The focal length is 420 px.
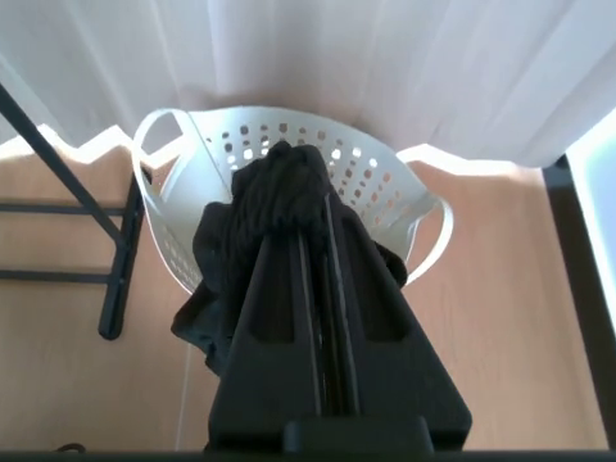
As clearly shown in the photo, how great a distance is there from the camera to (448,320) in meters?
0.941

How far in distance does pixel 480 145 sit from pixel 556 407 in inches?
23.28

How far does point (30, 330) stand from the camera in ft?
2.773

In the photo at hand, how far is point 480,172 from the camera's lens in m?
1.126

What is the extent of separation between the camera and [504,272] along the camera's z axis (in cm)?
100.6

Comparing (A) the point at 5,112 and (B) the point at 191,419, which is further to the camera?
(B) the point at 191,419

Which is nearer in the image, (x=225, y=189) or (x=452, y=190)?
(x=225, y=189)

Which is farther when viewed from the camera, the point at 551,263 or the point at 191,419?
the point at 551,263

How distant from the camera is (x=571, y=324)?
0.967m

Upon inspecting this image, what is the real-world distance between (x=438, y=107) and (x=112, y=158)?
793 mm

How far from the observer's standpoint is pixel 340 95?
0.869 meters

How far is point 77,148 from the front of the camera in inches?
40.14

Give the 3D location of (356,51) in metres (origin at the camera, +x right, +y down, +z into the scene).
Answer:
(0.087, -0.325, 0.766)

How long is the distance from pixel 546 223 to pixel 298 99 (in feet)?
2.278

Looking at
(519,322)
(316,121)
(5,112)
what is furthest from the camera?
(519,322)

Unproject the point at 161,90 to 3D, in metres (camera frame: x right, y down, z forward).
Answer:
(-0.315, -0.302, 0.878)

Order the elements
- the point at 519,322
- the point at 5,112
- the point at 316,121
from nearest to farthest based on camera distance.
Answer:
the point at 5,112, the point at 316,121, the point at 519,322

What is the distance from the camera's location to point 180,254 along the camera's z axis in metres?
0.683

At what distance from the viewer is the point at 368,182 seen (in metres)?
0.793

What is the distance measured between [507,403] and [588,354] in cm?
22.3

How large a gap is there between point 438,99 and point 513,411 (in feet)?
2.149

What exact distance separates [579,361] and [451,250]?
0.349 meters

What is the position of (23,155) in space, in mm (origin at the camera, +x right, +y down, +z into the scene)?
(-731, -194, 1027)
